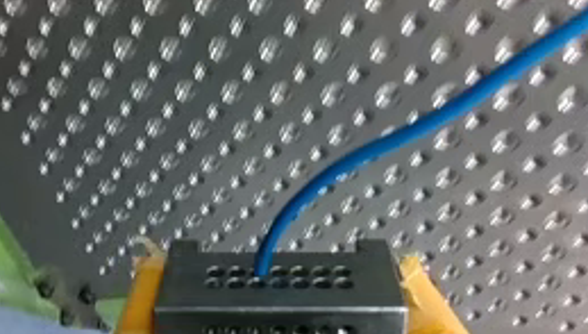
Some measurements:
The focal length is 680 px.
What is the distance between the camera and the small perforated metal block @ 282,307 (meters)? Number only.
0.111
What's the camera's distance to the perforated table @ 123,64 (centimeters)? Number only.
27.2
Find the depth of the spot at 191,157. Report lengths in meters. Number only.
0.302
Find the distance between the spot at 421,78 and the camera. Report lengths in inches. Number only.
9.6
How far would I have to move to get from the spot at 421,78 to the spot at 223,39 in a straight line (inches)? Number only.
2.9
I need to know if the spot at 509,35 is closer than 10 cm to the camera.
no
